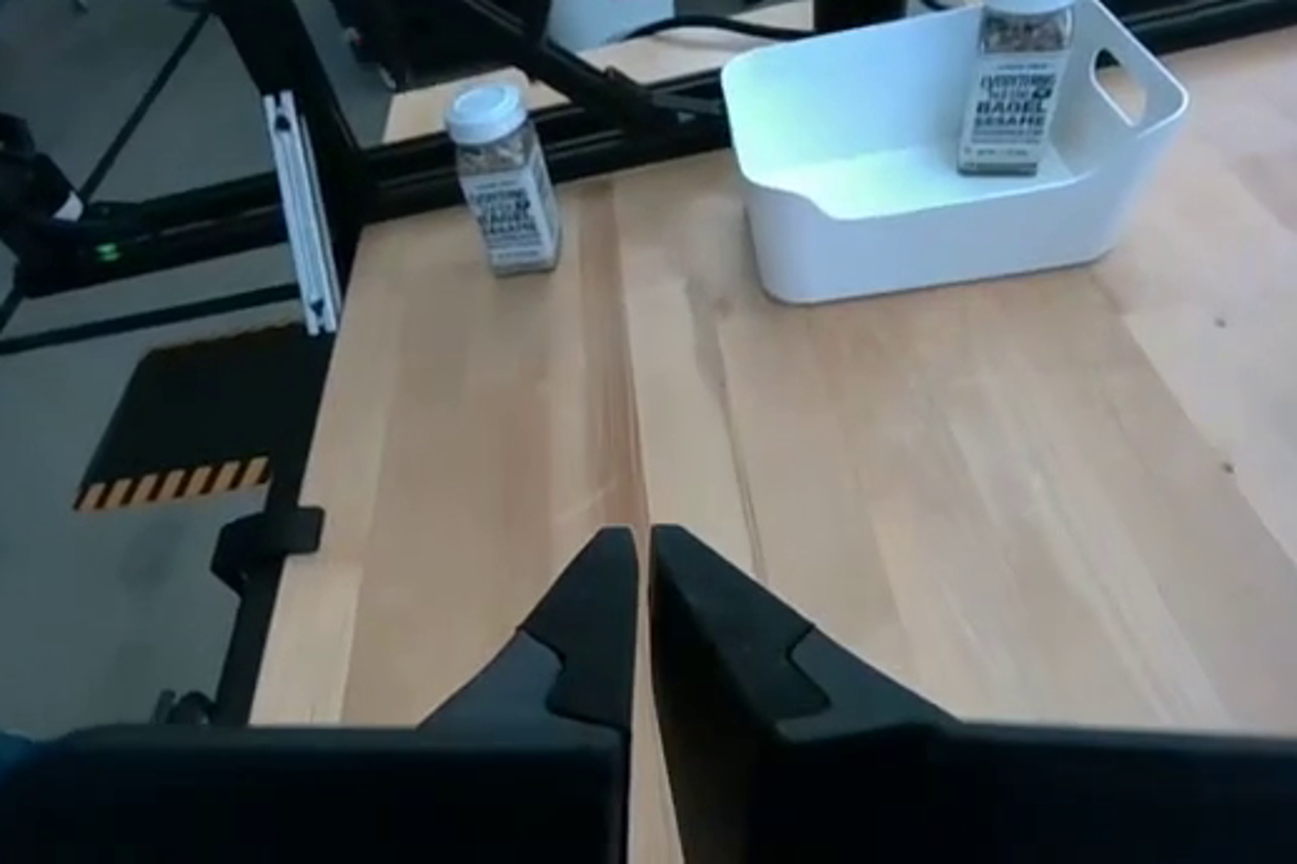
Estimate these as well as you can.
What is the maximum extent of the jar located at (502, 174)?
It's about 10.8 cm long.

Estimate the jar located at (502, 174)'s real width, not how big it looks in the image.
Around 4.7 cm, I'd say.

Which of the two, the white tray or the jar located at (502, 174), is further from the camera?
The jar, by depth.

